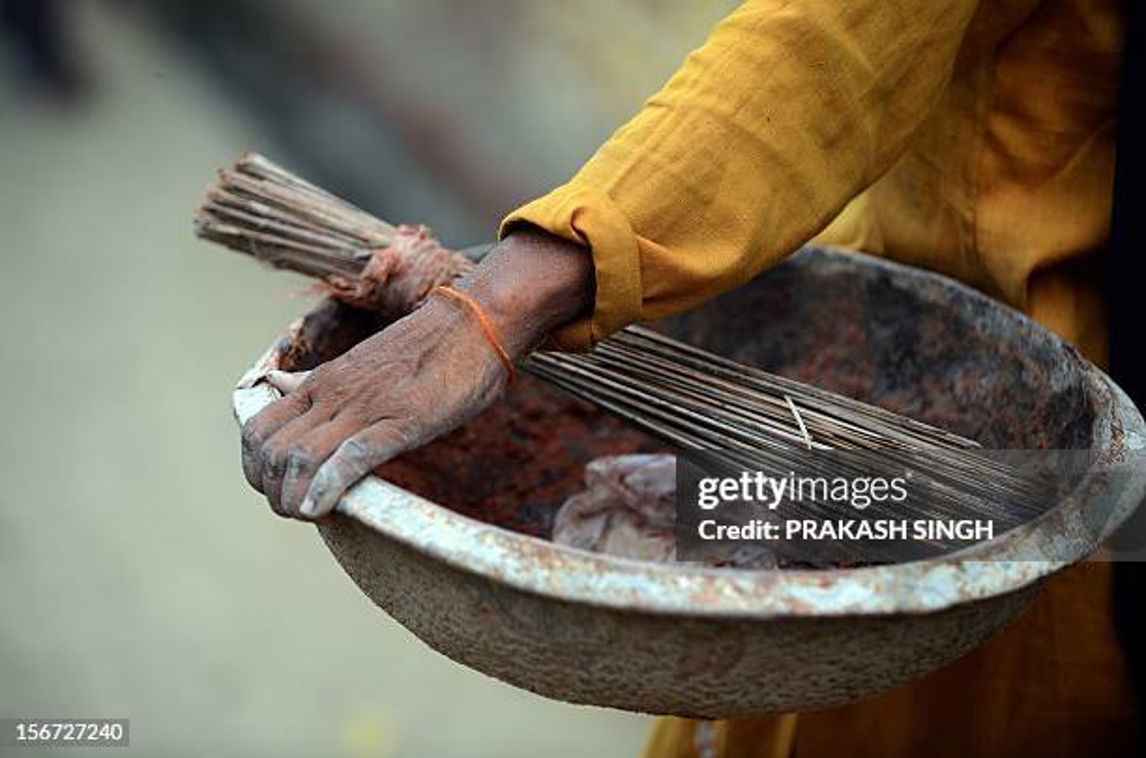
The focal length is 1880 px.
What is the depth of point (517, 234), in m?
0.778
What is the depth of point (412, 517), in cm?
70.0
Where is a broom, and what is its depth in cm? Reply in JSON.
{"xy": [622, 364], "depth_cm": 90.8}
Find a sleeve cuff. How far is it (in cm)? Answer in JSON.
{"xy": [605, 251], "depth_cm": 75.7}
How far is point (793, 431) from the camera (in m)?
0.851
